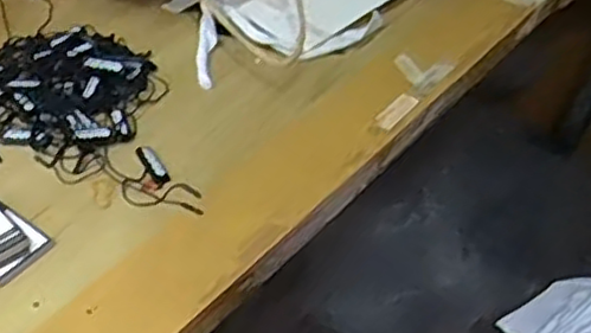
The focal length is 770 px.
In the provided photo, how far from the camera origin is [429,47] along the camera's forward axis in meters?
0.550

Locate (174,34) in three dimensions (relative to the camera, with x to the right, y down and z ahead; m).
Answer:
(-0.084, -0.090, 0.525)

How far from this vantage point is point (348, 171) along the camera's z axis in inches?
18.30

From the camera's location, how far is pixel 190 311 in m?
0.367

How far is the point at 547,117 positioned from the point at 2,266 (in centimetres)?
129.9

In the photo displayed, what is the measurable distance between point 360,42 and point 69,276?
0.892 feet

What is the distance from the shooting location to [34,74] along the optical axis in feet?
1.516

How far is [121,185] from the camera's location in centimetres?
42.0

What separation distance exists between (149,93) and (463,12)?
0.248 metres

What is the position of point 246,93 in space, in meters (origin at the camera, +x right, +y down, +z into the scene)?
(-0.033, -0.047, 0.500)

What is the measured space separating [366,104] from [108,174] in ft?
0.574

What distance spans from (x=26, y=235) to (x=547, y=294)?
1.952ft

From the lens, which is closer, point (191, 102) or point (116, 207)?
point (116, 207)

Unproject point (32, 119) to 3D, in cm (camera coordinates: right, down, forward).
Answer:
(-15.8, -2.9, 44.3)

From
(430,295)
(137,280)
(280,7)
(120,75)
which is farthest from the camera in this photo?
(430,295)

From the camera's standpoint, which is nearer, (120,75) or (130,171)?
(130,171)

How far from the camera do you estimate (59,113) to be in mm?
446

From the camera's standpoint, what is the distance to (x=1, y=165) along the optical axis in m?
0.421

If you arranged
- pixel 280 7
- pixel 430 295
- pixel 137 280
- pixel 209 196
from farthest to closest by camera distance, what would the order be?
pixel 430 295 → pixel 280 7 → pixel 209 196 → pixel 137 280

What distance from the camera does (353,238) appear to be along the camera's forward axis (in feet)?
3.363

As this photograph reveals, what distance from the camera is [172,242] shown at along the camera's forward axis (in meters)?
0.399

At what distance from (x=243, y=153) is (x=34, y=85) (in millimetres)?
135
